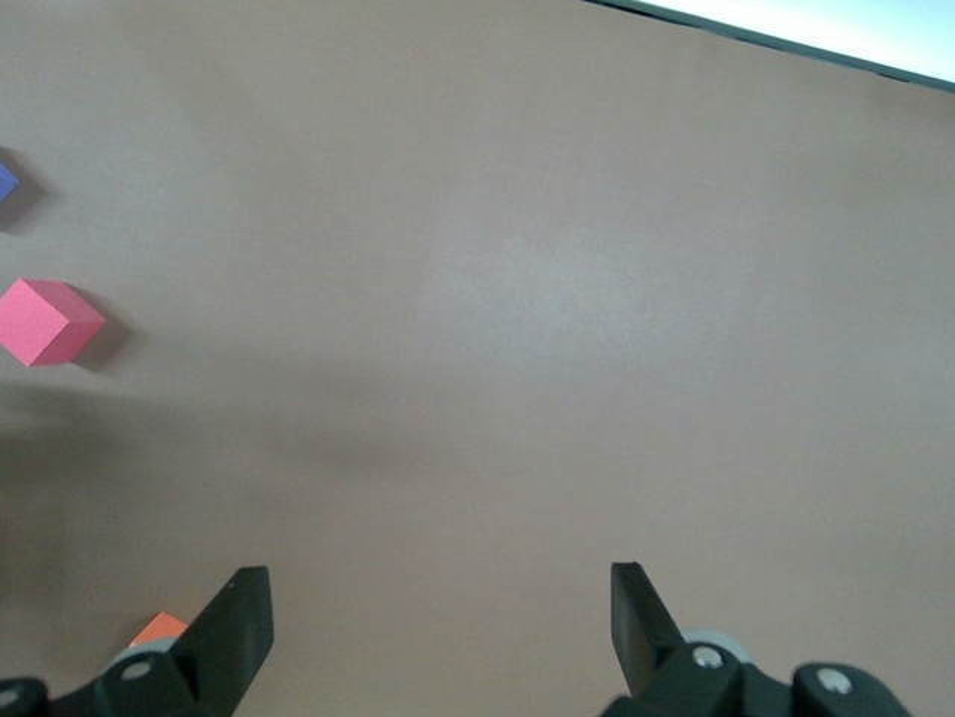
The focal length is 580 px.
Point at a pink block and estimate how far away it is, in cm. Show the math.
Position in the image: (48, 321)
Edge pixels: (13, 354), (72, 288)
Apparent size = sqrt((72 - 13)^2 + (354 - 288)^2) = 89 px
Real size: about 8.4 cm
Depth = focal length * real size / apparent size = 580 * 8.4 / 89 = 54.7 cm
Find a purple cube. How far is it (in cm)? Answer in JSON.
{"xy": [5, 185], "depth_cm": 56.9}
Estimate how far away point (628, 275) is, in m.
0.617
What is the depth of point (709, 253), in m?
0.618
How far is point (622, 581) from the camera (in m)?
0.139
